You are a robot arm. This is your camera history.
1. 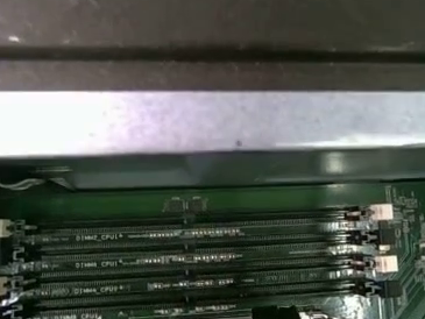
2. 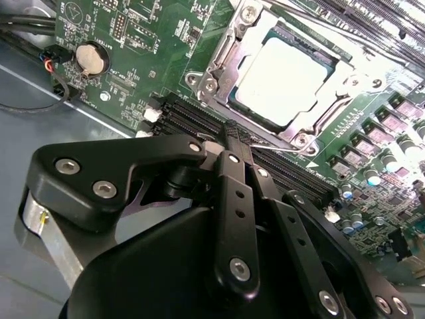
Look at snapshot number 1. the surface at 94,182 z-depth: 18.4 centimetres.
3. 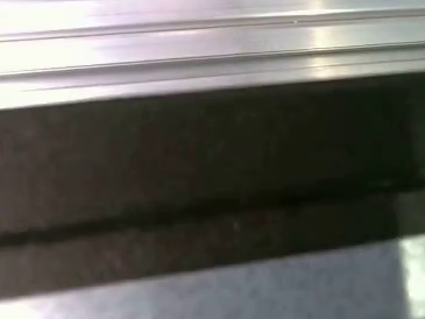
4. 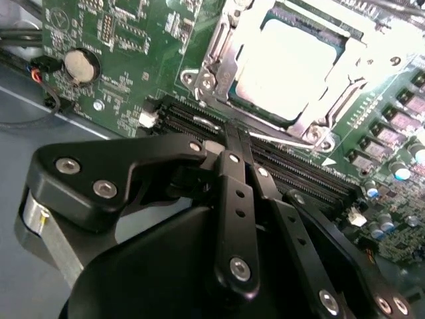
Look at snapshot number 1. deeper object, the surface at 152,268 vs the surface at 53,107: The surface at 152,268.
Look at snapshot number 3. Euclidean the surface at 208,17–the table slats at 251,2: 2.2 centimetres.
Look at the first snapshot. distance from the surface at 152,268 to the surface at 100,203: 3.4 centimetres.
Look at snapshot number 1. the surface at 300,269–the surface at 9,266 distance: 11.2 centimetres.
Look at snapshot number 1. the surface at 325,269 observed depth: 19.2 centimetres.
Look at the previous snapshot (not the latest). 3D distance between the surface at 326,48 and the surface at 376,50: 2.5 centimetres.
